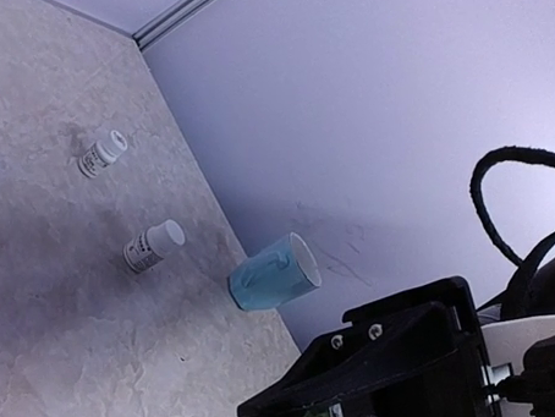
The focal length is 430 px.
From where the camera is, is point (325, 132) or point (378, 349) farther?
point (325, 132)

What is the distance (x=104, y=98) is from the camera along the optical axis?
0.536 metres

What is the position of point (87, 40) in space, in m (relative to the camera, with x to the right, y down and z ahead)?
(-0.277, -0.248, 0.560)

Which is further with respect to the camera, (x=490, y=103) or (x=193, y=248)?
(x=490, y=103)

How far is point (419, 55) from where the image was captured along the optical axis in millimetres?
685

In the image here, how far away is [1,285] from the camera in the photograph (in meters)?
0.264

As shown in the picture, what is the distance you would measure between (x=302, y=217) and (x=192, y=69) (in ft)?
1.152

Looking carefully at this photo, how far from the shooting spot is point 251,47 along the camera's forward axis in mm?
759

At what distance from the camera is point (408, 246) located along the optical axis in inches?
28.21

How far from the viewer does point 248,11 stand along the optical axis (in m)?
0.755

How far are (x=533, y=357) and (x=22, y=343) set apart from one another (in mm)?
300

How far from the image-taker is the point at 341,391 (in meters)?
0.122

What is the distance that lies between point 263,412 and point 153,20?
0.813 metres

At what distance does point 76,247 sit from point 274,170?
0.453m

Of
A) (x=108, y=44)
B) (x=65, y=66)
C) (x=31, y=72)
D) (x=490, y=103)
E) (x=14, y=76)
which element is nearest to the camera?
(x=14, y=76)

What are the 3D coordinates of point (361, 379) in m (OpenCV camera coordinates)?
(0.027, 0.054, 0.128)

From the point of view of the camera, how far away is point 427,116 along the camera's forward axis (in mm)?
691

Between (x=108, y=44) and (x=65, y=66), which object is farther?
(x=108, y=44)

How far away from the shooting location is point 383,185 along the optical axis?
0.720 metres

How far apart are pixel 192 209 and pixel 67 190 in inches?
9.55

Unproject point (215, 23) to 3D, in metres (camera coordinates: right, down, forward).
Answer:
(-0.117, -0.354, 0.773)

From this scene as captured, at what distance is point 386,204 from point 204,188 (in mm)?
306

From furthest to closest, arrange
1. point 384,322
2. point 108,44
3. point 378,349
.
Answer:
point 108,44
point 384,322
point 378,349
